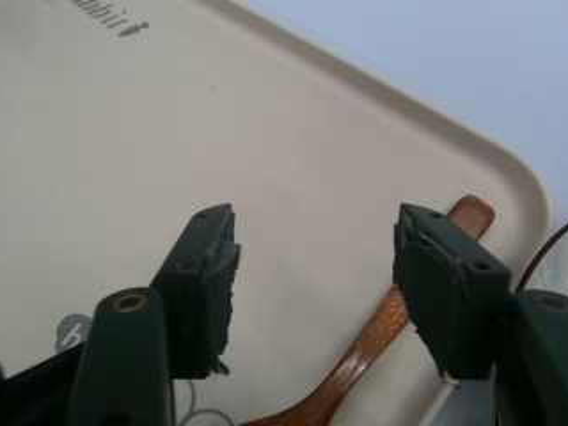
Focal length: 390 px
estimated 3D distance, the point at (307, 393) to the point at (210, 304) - 87 millimetres
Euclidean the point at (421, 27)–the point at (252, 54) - 102 millimetres
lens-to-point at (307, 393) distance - 142 millimetres
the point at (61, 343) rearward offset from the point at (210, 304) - 84 millimetres
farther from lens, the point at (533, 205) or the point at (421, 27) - the point at (421, 27)
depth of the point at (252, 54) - 224 millimetres
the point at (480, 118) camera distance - 196 millimetres
